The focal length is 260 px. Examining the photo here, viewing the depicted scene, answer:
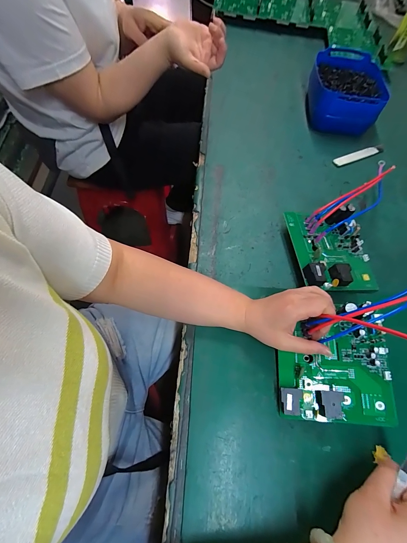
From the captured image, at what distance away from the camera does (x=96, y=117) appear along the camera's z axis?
621mm

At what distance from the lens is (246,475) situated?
1.004ft

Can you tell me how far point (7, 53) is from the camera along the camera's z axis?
19.25 inches

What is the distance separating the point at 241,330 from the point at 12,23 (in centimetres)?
60.9

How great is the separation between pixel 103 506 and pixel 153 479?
0.287 ft

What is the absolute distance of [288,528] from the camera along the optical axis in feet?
0.92

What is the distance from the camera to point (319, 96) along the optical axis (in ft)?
1.95

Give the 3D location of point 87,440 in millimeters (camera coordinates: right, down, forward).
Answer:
(-107, 157, 232)

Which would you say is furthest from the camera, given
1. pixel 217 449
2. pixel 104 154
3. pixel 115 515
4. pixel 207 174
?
pixel 104 154

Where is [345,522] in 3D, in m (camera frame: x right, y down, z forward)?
(0.142, 0.250, 0.241)

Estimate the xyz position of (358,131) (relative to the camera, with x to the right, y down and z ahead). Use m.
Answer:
(0.353, -0.315, 0.625)

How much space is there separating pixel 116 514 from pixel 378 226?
68.6 centimetres

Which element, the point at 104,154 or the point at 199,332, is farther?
the point at 104,154

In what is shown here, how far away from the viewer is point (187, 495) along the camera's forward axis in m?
0.29

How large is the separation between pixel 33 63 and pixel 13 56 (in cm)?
3.1

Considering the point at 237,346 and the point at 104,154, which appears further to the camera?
the point at 104,154

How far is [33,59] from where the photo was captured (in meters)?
0.50

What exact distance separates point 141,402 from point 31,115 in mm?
703

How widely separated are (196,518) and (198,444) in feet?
0.24

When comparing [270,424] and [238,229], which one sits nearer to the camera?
[270,424]

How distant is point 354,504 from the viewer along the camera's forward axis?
251mm

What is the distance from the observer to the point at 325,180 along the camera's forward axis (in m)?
0.57

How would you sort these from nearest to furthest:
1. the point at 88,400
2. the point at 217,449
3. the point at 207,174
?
the point at 88,400, the point at 217,449, the point at 207,174
